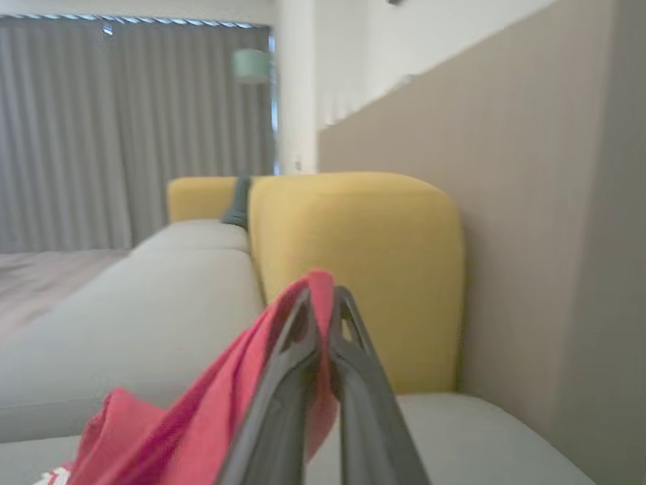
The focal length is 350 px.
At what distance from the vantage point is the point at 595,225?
420mm

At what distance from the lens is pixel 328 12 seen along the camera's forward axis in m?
1.761

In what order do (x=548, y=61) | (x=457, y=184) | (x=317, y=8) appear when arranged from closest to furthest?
(x=548, y=61)
(x=457, y=184)
(x=317, y=8)

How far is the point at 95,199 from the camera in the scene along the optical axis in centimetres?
339.8

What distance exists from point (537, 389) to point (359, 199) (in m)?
0.379

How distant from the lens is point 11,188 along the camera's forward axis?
3224 mm

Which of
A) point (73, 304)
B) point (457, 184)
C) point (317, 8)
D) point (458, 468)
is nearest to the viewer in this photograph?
point (458, 468)

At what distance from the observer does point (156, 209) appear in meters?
3.559

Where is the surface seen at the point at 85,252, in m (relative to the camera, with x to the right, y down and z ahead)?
(-2.240, 0.098, 3.293)

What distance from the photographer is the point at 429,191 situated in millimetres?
587

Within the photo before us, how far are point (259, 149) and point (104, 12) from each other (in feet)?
5.767

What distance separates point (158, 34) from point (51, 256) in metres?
2.265

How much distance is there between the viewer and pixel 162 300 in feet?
2.948

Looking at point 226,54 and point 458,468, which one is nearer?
point 458,468

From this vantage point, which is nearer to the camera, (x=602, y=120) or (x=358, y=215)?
(x=602, y=120)

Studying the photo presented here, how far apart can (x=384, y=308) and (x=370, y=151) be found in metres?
0.676

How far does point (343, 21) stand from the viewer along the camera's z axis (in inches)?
70.07

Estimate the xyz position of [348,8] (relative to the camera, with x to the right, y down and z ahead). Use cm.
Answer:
(12.1, -112.8, 177.5)

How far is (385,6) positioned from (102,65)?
2881 millimetres

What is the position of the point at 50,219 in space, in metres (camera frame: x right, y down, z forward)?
(-2.603, -0.217, 3.333)

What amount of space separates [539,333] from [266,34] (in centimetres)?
385.1

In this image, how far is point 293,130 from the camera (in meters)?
2.557

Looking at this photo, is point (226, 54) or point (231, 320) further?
point (226, 54)
